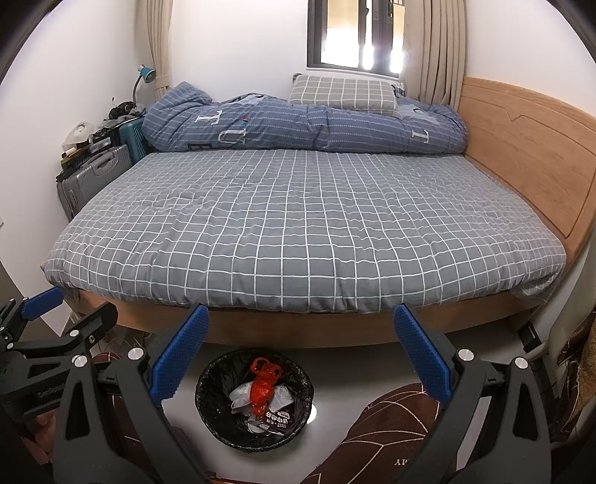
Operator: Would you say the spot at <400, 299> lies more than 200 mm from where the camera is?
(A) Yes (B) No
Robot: A
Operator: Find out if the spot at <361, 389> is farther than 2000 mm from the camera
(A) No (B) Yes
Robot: A
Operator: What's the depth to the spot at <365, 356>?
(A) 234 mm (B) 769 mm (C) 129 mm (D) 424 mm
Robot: B
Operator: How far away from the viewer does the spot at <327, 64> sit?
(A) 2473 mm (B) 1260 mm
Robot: B
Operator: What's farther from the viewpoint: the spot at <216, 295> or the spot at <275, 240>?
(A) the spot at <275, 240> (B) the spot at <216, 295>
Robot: A
